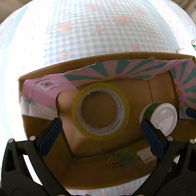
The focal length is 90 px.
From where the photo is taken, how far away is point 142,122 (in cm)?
10.0

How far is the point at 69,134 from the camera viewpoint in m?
0.181

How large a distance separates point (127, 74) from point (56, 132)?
0.451ft

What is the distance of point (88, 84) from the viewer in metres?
0.160

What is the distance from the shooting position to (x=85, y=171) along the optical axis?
12.8 centimetres

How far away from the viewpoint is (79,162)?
15.8 centimetres

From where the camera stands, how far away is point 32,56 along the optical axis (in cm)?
19.1

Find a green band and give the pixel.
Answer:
(150,110)

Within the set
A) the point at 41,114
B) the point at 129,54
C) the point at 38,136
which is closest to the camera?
the point at 38,136

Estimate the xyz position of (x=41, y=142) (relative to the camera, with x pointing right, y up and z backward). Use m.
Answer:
(-0.051, -0.040, -0.065)

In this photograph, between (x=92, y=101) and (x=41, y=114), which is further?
(x=92, y=101)

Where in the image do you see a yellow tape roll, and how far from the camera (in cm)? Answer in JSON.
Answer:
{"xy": [101, 111], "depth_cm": 18.5}

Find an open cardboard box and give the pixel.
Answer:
(106, 167)

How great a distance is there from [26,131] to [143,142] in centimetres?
21.6

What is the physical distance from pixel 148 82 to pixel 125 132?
0.124 metres

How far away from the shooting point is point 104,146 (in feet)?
0.594

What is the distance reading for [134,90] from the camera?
187 mm

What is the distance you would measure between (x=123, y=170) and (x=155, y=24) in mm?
426

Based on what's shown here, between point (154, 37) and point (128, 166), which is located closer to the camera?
point (128, 166)

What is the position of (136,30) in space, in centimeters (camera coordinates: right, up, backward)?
(11.4, 20.0, -20.4)
